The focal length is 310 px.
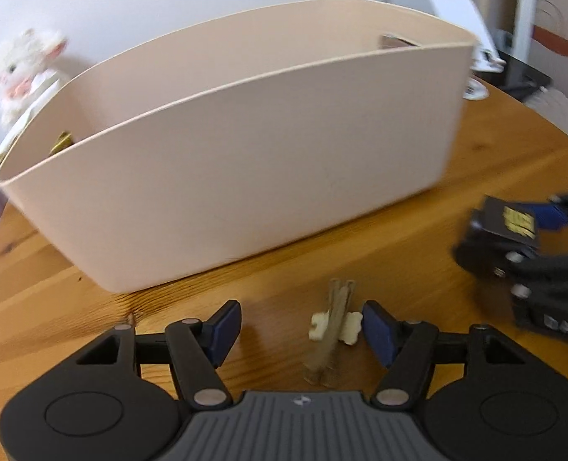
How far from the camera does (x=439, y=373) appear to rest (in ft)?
0.425

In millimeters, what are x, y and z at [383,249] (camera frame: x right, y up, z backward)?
(63, -12, -190)

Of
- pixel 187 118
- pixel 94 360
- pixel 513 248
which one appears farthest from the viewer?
pixel 513 248

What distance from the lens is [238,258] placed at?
192 millimetres

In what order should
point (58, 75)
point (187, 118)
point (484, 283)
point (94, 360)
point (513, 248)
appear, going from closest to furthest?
point (94, 360) < point (187, 118) < point (513, 248) < point (484, 283) < point (58, 75)

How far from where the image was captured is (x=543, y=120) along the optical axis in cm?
26.6

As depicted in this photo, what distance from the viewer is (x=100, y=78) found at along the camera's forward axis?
213 mm

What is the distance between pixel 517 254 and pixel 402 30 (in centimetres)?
19.8

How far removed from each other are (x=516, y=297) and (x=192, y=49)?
0.297 meters

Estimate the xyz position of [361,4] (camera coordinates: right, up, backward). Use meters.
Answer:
(0.068, 0.212, -0.227)

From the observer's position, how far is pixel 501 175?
0.216 m

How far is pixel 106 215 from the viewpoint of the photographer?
13.4 cm

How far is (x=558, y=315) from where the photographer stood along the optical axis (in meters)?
0.082

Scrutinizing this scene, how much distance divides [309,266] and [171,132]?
0.115 m

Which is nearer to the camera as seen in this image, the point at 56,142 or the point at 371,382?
the point at 371,382

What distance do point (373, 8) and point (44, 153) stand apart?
29.5 centimetres

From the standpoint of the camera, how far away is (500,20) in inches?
23.76

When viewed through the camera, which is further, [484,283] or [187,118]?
[484,283]

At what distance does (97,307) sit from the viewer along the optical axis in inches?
7.57

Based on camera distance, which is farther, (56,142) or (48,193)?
(56,142)

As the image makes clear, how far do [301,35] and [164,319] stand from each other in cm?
27.9

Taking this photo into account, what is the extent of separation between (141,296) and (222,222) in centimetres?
8.7

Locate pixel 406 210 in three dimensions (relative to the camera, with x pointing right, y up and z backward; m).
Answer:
(0.086, 0.015, -0.207)
